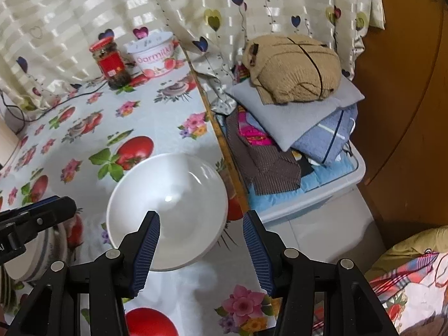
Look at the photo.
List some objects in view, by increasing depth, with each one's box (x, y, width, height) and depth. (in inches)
1. white bowl: [107, 153, 121, 118], 7.3 in
2. glass jar with red lid: [89, 36, 42, 53], 14.1 in
3. white plastic tub: [126, 31, 49, 47], 14.8 in
4. brown knitted garment: [242, 35, 99, 69], 15.5 in
5. gray pillow: [226, 75, 138, 76], 18.2 in
6. blue folded cloth: [292, 104, 66, 61], 18.2 in
7. blue folded cloth: [248, 153, 108, 59], 19.9 in
8. white plastic storage bin: [258, 143, 107, 80], 20.0 in
9. brown knitted garment: [225, 109, 76, 86], 20.5 in

